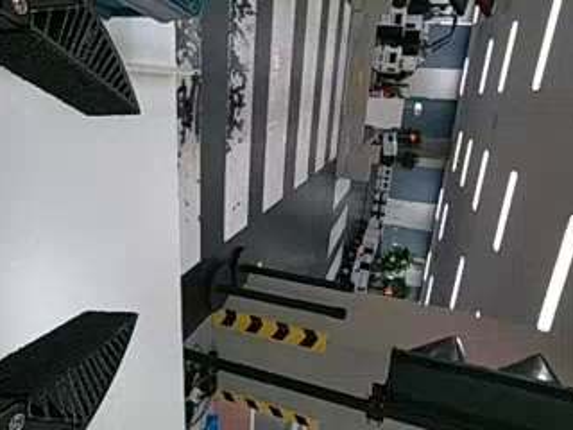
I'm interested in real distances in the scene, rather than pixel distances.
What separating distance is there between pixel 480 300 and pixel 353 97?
3992mm

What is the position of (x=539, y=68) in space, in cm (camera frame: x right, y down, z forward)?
(345.1, -199.6, 533.6)

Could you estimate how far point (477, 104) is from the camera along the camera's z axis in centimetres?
979.7

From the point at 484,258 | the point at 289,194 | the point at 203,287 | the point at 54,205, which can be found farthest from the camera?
the point at 484,258

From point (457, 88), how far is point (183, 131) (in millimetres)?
13478

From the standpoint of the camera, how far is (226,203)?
261.7 centimetres

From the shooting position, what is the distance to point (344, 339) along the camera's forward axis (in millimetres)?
2521

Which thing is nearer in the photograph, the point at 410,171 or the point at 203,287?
the point at 203,287

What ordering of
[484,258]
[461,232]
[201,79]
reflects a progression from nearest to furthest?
[201,79] < [484,258] < [461,232]

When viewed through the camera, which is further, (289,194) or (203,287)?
(289,194)

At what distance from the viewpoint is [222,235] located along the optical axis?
2.661 meters

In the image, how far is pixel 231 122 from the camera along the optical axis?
250.1 centimetres

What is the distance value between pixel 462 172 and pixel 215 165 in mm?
9445

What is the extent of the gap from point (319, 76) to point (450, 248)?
712.6 cm

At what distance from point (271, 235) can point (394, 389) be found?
222.5 centimetres

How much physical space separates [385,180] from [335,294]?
38.945 feet

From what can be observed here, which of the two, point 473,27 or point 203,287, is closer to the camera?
point 203,287

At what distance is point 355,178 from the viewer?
6.743 meters

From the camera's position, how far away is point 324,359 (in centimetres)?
252.1

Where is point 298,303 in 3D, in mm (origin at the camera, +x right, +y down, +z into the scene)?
(71, 560, 2462)

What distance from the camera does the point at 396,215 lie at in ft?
47.658

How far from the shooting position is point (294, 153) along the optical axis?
4025 mm

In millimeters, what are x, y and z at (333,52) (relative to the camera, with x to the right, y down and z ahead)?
(609, -2104, 5025)
